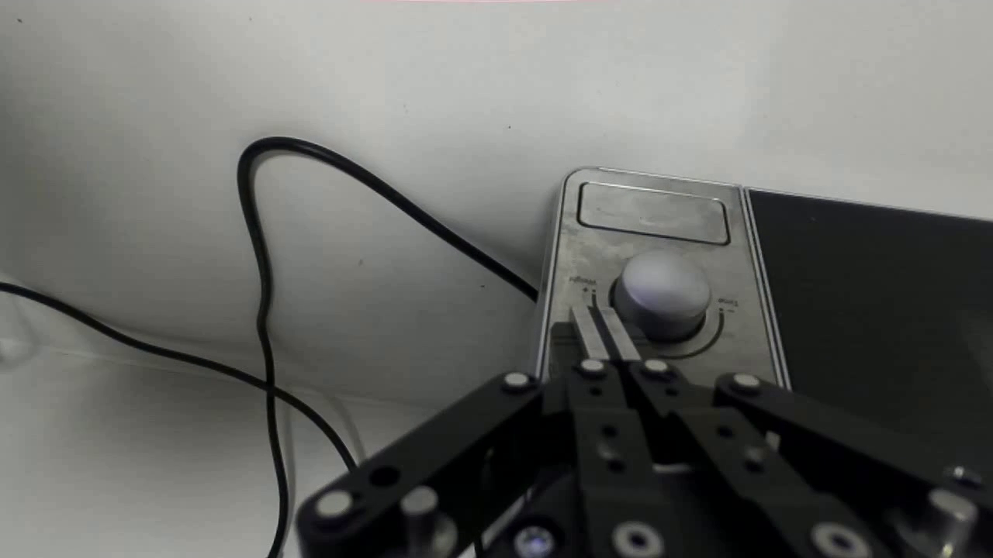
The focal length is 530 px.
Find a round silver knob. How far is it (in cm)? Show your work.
Location: (665, 291)
Edges: (625, 266), (702, 323)
Apparent size = √((702 − 625)² + (323 − 266)²) = 96 px
Actual size ≈ 3.2 cm
Depth = focal length × actual size / apparent size = 530 × 3.2 / 96 = 17.7 cm
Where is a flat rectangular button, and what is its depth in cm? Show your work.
Location: (652, 212)
Edges: (577, 202), (727, 223)
Apparent size = √((727 − 577)² + (223 − 202)²) = 151 px
Actual size ≈ 6.1 cm
Depth = focal length × actual size / apparent size = 530 × 6.1 / 151 = 21.4 cm
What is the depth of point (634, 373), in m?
0.128
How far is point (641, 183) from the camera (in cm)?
23.0
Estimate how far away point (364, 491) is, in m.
0.086
